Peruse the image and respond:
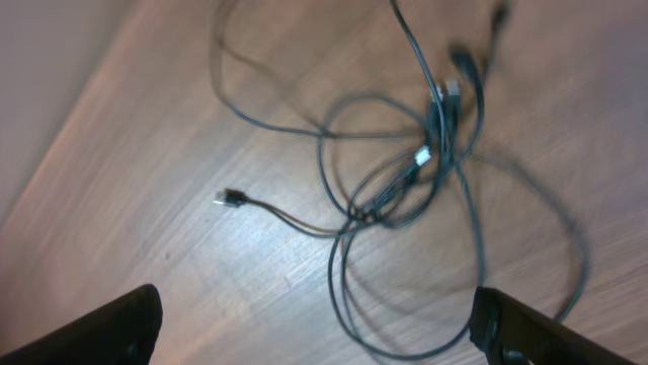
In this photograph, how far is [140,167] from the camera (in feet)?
1.39

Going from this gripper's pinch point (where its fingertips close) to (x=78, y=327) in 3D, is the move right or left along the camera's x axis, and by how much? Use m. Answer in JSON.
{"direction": "left", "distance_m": 0.049}

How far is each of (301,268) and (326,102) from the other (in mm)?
167

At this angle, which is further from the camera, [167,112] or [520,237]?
[167,112]

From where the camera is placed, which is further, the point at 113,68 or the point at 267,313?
the point at 113,68

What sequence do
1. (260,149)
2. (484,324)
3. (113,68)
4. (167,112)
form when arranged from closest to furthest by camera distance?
(484,324) → (260,149) → (167,112) → (113,68)

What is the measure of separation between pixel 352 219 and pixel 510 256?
13.2cm

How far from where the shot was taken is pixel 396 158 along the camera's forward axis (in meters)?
0.28

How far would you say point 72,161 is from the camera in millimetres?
486

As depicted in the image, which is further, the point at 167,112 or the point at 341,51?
the point at 167,112

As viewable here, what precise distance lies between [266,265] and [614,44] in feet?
1.12

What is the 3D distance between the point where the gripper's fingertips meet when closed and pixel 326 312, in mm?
255

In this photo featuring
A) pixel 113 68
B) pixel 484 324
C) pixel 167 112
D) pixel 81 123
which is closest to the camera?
pixel 484 324

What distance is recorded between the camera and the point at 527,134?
0.24m

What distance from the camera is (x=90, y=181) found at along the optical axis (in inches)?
18.59

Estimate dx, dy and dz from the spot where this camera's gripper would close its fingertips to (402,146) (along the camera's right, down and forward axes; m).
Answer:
(0.070, -0.065, 0.187)

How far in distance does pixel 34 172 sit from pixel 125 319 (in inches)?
24.28

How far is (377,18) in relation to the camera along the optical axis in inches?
11.02

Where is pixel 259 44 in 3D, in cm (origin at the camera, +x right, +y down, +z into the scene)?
(-6.2, -13.9, 33.1)

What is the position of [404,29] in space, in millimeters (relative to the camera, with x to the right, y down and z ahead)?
(70, -126, 271)

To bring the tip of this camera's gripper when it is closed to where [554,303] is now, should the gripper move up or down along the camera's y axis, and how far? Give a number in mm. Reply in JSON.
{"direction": "down", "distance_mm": 57}

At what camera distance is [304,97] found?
1.037 feet

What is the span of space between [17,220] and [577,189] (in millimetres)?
797

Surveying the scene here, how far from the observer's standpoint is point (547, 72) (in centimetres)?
23.4

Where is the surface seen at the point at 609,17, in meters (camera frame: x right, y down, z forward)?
(0.192, -0.109, 0.217)

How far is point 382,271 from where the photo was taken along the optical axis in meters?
0.30

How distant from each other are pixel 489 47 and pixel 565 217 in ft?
0.45
